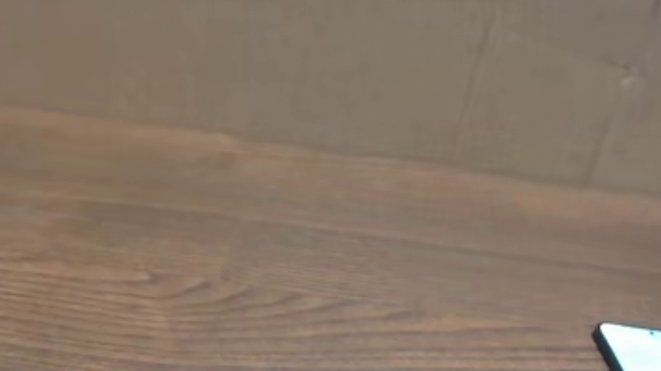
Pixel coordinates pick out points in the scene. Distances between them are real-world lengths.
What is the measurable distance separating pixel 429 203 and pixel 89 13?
37.3 centimetres

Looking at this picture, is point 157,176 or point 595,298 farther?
point 157,176

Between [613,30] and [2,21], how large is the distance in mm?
591

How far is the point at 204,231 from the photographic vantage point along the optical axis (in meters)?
0.45

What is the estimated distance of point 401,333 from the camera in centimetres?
38.1

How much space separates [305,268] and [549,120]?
1.108 ft

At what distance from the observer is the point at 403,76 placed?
1.995 ft

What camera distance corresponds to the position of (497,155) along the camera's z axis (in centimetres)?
64.6

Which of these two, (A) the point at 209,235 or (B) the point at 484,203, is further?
(B) the point at 484,203

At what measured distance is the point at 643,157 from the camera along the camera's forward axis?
65.0cm

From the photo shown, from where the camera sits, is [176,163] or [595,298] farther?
[176,163]

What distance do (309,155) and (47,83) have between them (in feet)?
0.93

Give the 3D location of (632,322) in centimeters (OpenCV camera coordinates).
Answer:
(21.1, 9.6, 43.3)

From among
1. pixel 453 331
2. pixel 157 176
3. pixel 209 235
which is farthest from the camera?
pixel 157 176

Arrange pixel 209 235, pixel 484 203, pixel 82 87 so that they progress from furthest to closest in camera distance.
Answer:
pixel 82 87 → pixel 484 203 → pixel 209 235

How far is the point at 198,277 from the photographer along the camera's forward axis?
0.40m

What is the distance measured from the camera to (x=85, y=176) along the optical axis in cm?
49.4

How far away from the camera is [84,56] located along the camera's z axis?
593mm

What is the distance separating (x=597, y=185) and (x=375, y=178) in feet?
0.80

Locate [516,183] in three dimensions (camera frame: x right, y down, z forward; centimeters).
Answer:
(18.4, -0.1, 61.8)

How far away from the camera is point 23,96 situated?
61.0 centimetres

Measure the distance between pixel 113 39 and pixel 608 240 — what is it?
0.50 m

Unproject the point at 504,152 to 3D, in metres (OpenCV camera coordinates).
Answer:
(0.180, -0.034, 0.644)
